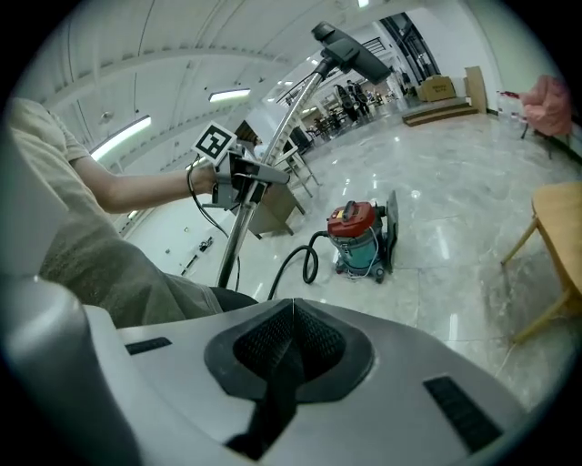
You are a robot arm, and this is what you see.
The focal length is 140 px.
depth of the canister at (357,232)
Answer in m. No need to be exact.
Answer: approx. 0.7 meters
Along the optical axis, what's the offset from the wand at (273,155) to the hose at (306,248)? Answer in m. No need to be exact.
Answer: approx. 0.9 meters
Assess if the spot at (321,207) is at a larger distance from the camera than the spot at (406,241).
Answer: yes
Is the spot at (301,240) nearer to the camera than the spot at (195,122), or the other way round?
Answer: the spot at (301,240)
